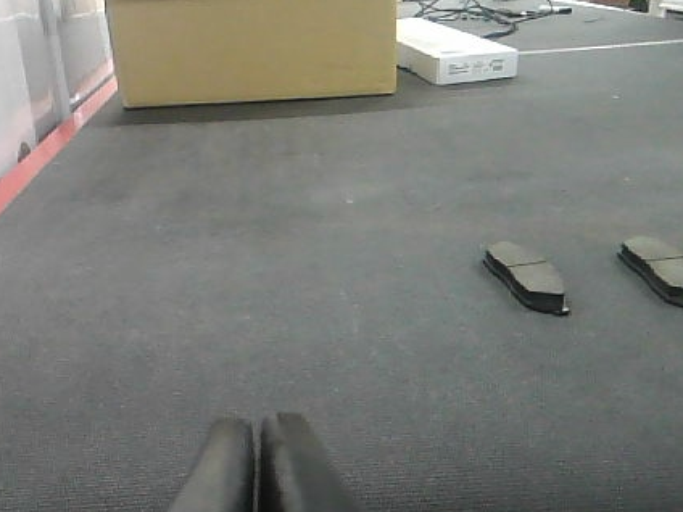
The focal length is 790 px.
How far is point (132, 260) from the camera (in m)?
0.696
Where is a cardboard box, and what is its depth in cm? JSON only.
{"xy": [252, 21], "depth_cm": 126.1}
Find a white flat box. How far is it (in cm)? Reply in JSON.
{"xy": [456, 52], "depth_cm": 137.4}
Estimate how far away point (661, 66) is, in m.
1.366
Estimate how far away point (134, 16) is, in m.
1.265
